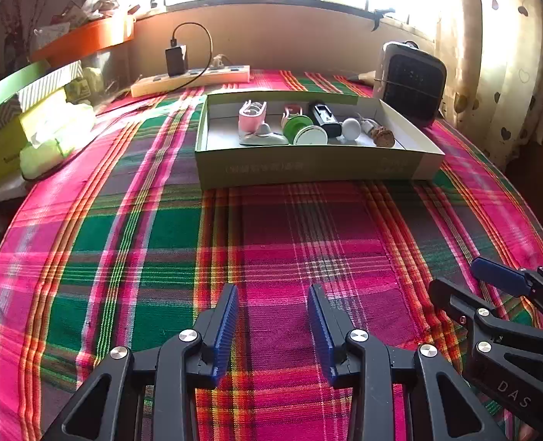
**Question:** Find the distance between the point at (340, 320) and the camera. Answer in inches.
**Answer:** ~3.4 in

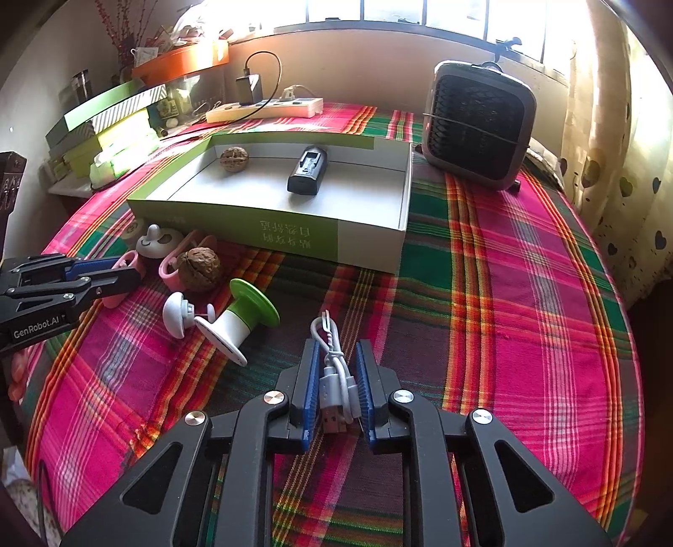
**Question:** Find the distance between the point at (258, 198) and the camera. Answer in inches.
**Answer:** ~8.6 in

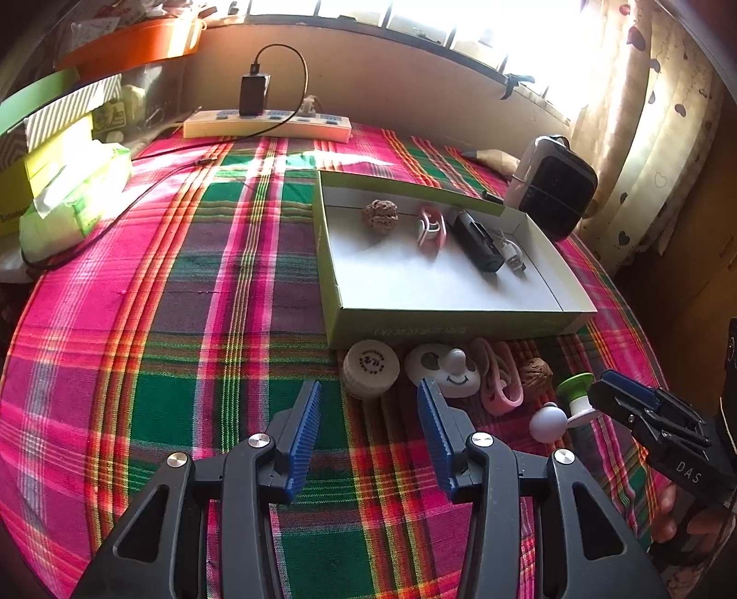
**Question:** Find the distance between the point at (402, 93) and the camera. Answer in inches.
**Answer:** ~18.1 in

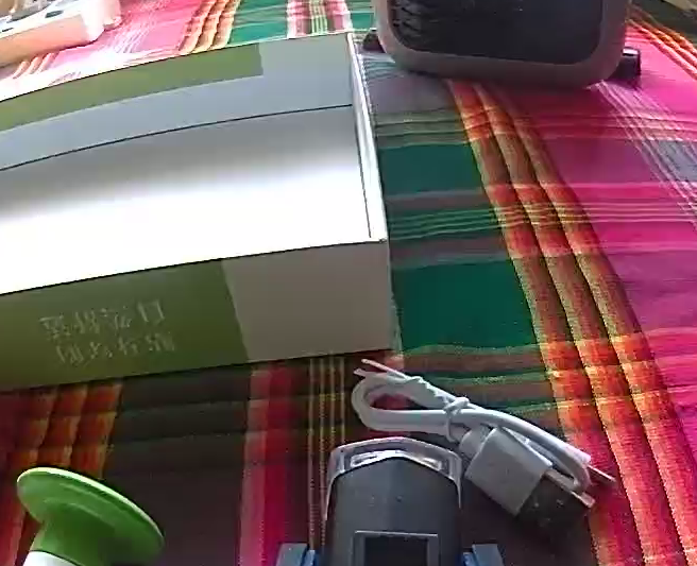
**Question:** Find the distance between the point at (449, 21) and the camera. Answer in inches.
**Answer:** ~10.8 in

